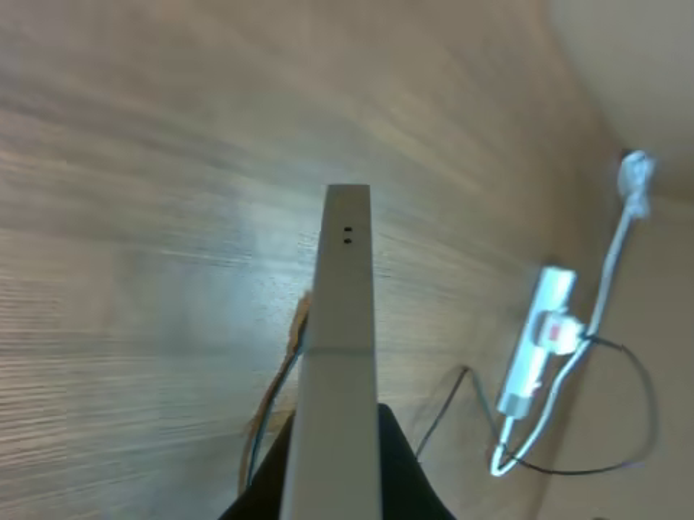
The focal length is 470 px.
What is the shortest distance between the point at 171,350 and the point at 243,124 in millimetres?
122

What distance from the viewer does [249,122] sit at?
0.792ft

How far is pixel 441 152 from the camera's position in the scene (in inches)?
14.69

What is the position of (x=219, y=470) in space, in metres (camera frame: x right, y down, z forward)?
(-0.079, 0.129, 0.286)

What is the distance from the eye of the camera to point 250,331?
277 millimetres

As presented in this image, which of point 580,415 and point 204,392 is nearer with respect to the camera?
point 204,392

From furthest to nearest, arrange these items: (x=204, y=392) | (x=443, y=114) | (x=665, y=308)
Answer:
(x=665, y=308), (x=443, y=114), (x=204, y=392)

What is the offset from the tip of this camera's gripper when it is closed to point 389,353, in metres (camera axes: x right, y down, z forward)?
(0.037, 0.044, 0.296)

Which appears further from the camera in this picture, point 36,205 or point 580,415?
point 580,415

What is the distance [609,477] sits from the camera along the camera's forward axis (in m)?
0.879

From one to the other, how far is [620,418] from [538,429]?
0.771ft

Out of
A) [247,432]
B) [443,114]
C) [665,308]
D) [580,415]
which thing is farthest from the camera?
[580,415]

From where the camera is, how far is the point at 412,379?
1.417 ft

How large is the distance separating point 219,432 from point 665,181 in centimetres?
84.6

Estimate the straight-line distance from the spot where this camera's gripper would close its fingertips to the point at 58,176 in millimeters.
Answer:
160

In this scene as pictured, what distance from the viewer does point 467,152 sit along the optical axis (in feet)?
1.319

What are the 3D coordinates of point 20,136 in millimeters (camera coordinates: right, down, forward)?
(-122, -46, 173)

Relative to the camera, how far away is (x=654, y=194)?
0.883m

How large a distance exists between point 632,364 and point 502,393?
434 mm

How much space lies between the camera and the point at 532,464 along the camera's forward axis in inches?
32.10

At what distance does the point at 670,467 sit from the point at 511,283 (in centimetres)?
58.5

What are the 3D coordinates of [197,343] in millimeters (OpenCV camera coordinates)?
(-81, 45, 252)

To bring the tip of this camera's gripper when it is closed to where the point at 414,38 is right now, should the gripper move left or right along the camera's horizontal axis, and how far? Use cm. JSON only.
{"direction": "right", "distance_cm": 4.7}

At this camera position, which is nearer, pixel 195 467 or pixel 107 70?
pixel 107 70

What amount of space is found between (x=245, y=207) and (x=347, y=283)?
0.170 meters

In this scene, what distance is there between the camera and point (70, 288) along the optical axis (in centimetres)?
19.9

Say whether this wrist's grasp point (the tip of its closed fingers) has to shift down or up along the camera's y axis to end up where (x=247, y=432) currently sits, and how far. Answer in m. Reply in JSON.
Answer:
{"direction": "down", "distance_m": 0.075}
